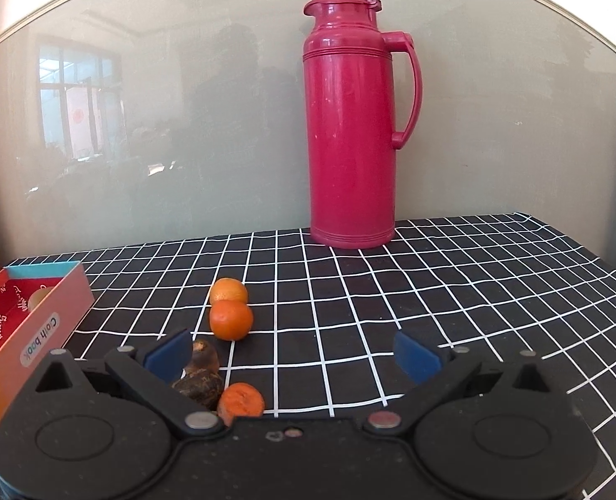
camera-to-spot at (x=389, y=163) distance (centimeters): 40.3
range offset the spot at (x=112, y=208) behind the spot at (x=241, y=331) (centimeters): 23.6
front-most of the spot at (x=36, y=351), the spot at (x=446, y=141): spot at (x=36, y=351)
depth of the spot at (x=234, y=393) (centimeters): 18.2
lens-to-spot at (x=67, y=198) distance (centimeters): 46.7
